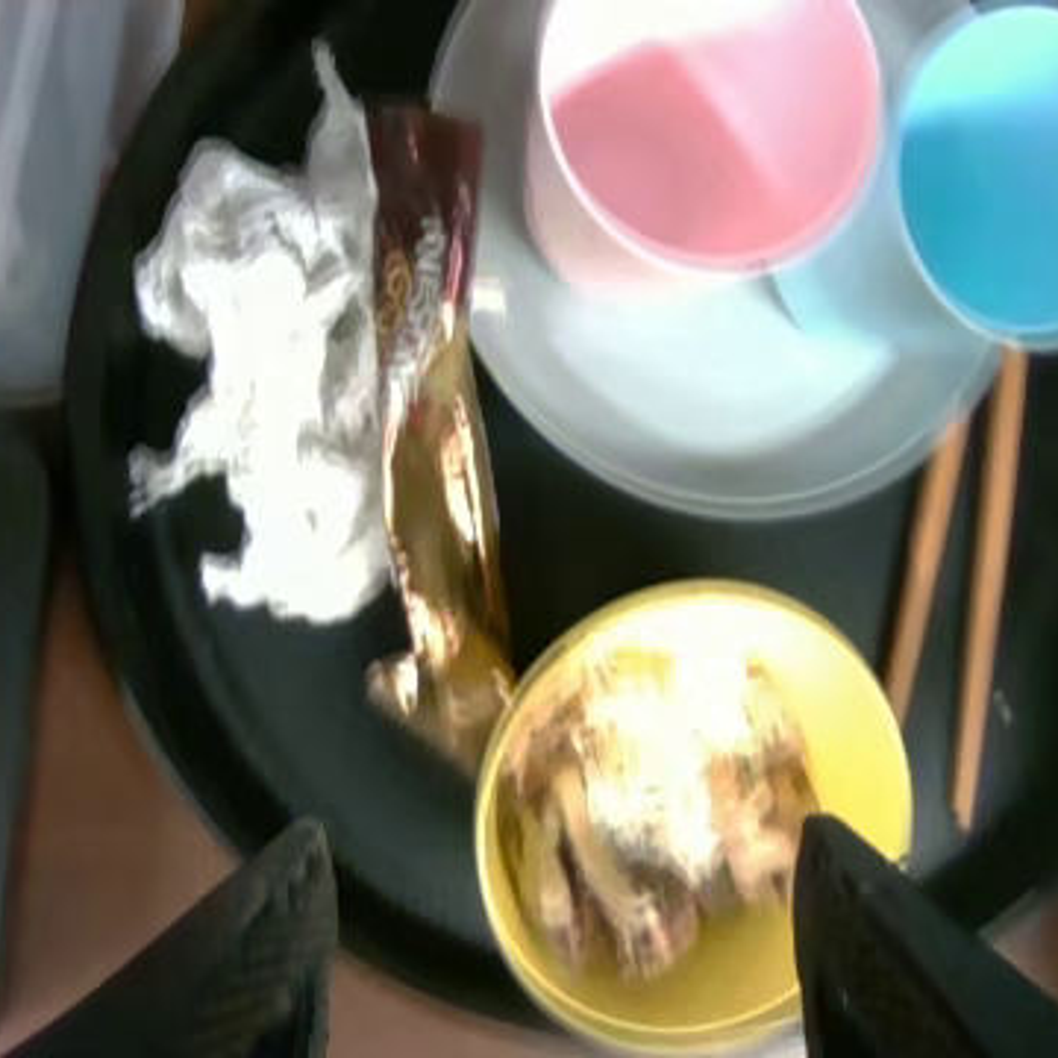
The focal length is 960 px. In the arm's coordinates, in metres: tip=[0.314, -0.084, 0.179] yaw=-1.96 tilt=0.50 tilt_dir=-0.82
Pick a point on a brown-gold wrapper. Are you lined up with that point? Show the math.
Brown-gold wrapper: pixel (442, 686)
Going straight down, the gripper lands at: (435, 654)
Offset right in the picture ≈ 0.002 m
Offset up in the picture ≈ -0.009 m
Picture right, in the arm's axes = (cos(yaw), sin(yaw)) = (cos(-1.96), sin(-1.96)) = (-0.379, -0.925)
Picture up, in the arm's axes = (-sin(yaw), cos(yaw)) = (0.925, -0.379)
Move = offset right * picture right + offset up * picture up = 0.002 * (-0.379, -0.925) + (-0.009) * (0.925, -0.379) = (-0.009, 0.002) m
Target = tip + move = (0.314, -0.084) + (-0.009, 0.002) = (0.305, -0.082) m
Distance to move = sqrt((-0.009)^2 + 0.002^2) = 0.009 m
Lined up (within 0.02 m)? 0.009 < 0.02, so yes
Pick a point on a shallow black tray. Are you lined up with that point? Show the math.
Shallow black tray: pixel (280, 747)
Going straight down, the gripper lands at: (435, 654)
Offset right in the picture ≈ -0.042 m
Offset up in the picture ≈ -0.029 m
Picture right, in the arm's axes = (cos(yaw), sin(yaw)) = (cos(-1.96), sin(-1.96)) = (-0.379, -0.925)
Picture up, in the arm's axes = (-sin(yaw), cos(yaw)) = (0.925, -0.379)
Move = offset right * picture right + offset up * picture up = -0.042 * (-0.379, -0.925) + (-0.029) * (0.925, -0.379) = (-0.011, 0.050) m
Target = tip + move = (0.314, -0.084) + (-0.011, 0.050) = (0.303, -0.034) m
Distance to move = sqrt((-0.011)^2 + 0.050^2) = 0.051 m
Lined up (within 0.02 m)? 0.051 >= 0.02, so no
